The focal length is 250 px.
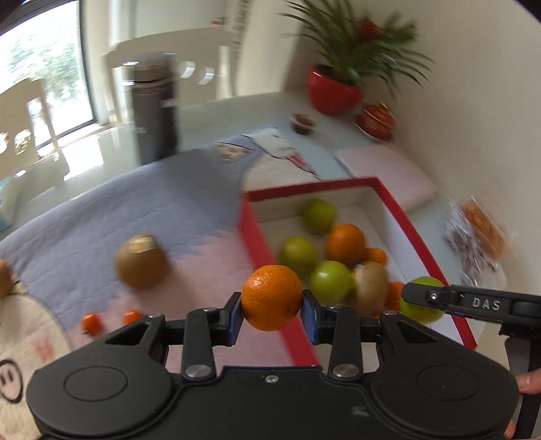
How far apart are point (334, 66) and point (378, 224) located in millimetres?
418

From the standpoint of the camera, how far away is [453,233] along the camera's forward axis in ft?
1.350

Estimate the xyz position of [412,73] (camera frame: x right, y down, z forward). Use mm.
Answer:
(366, -422, 476)

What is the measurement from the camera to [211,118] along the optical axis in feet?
1.639

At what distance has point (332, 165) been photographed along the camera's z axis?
1.603ft

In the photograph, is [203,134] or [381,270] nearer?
[381,270]

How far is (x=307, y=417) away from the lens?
4.5 cm

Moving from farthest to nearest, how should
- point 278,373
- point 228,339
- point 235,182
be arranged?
1. point 235,182
2. point 228,339
3. point 278,373

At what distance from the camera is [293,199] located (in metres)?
0.333

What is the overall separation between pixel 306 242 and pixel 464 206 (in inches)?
14.90

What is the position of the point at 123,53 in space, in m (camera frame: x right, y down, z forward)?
(-0.338, -0.417, 0.386)

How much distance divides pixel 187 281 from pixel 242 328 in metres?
0.085

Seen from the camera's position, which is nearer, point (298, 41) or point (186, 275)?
point (186, 275)

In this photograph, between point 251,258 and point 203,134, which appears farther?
point 203,134

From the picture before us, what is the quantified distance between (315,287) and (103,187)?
328 millimetres

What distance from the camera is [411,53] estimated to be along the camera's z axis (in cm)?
39.1

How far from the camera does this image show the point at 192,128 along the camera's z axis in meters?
0.470

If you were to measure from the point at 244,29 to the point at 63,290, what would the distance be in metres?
0.859

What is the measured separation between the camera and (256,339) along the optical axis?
0.856ft

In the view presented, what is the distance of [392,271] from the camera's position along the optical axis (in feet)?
1.145

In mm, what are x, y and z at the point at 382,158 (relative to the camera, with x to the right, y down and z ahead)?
(262, -184, 534)

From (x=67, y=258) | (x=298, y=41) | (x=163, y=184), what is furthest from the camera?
(x=298, y=41)

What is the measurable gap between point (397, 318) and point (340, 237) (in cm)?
21.9
